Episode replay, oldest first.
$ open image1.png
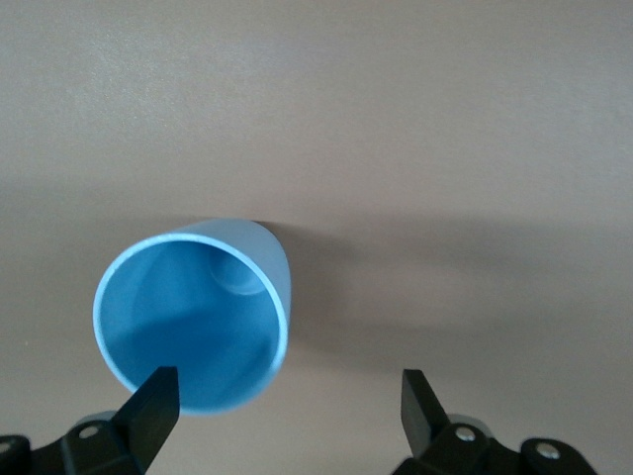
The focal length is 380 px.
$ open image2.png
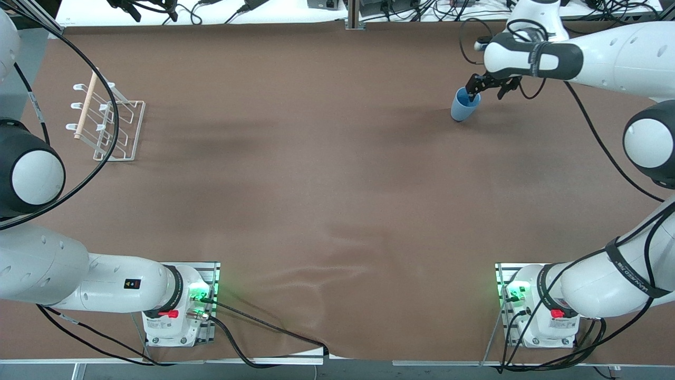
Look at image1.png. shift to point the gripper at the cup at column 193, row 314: 6.2cm left and 0.9cm up
